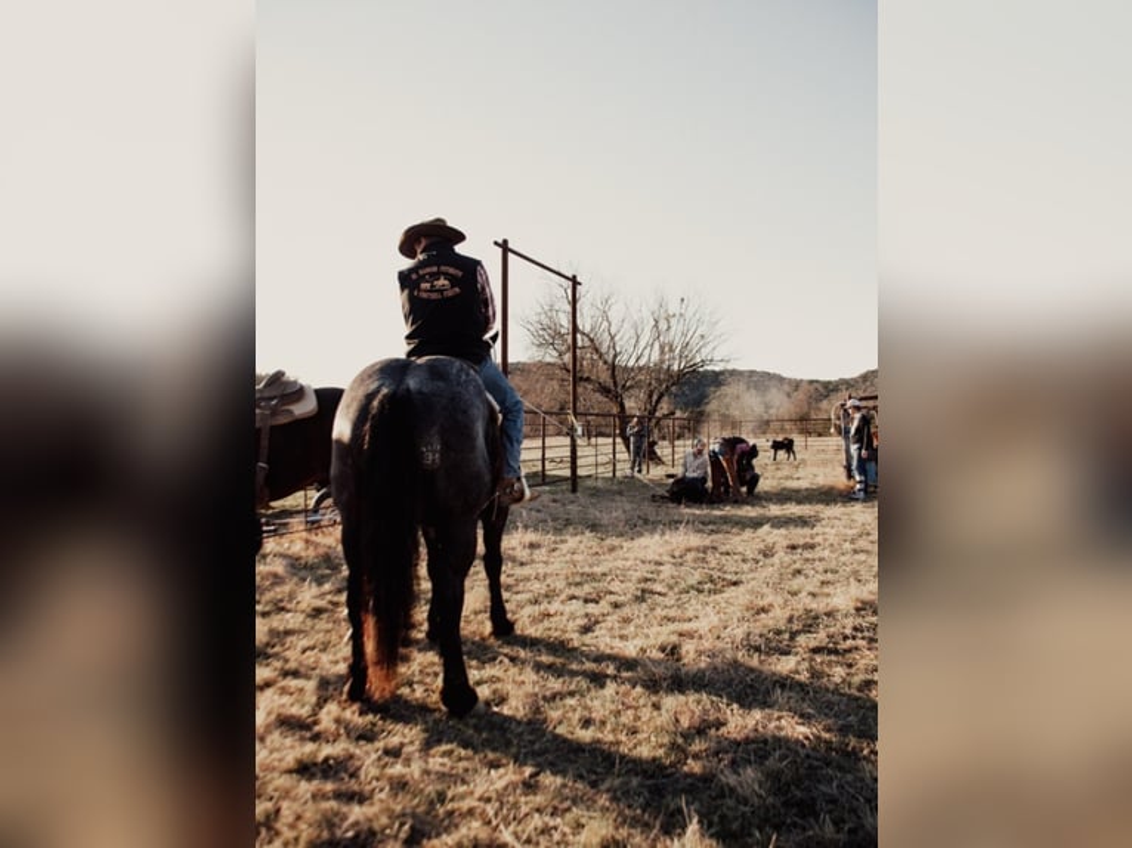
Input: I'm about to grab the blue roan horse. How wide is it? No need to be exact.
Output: 2 ft
